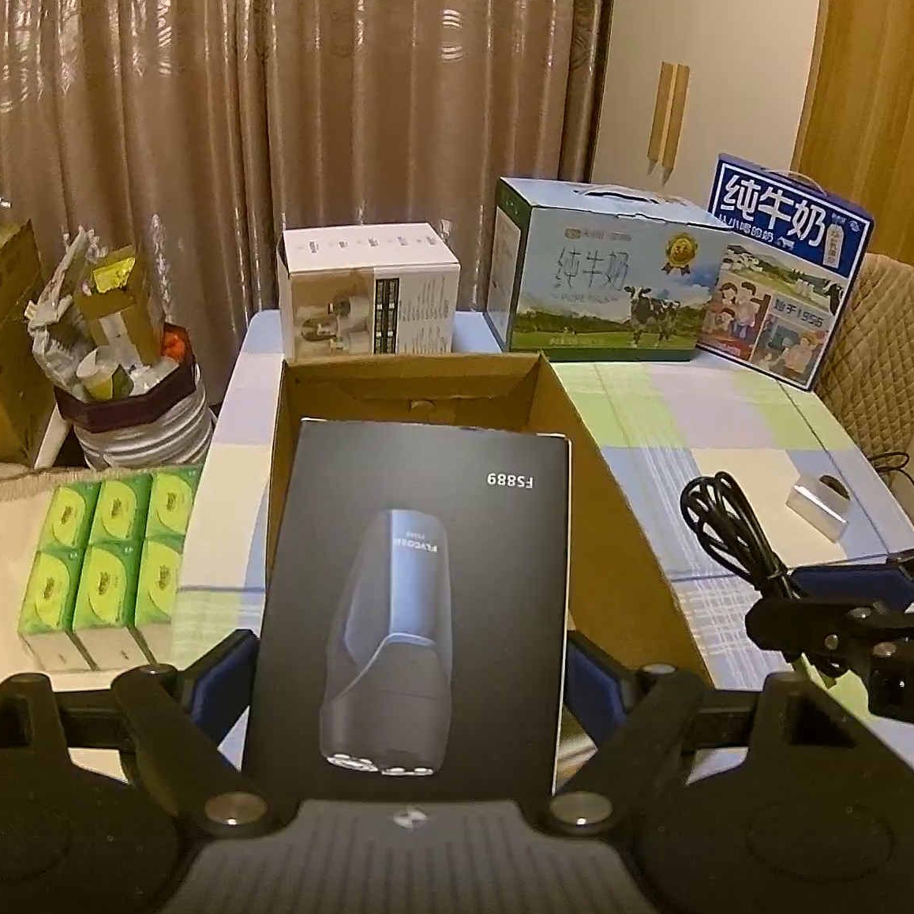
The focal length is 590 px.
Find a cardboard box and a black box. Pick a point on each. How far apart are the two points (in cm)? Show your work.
Cardboard box: at (361, 290), depth ≈ 58.6 cm
Black box: at (413, 653), depth ≈ 13.6 cm
Gap in the image plane ≈ 25.8 cm
Depth gap = 58.6 − 13.6 = 45.0 cm
Total distance = √(gap in the image plane² + depth gap²) = √(25.8² + 45.0²) = 51.9 cm
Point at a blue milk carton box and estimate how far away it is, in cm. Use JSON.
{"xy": [799, 243], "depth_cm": 59.4}
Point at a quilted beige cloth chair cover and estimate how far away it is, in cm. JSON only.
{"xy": [878, 375], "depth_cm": 79.9}
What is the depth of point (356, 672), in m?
0.136
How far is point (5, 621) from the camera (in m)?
0.692
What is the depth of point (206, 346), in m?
1.663
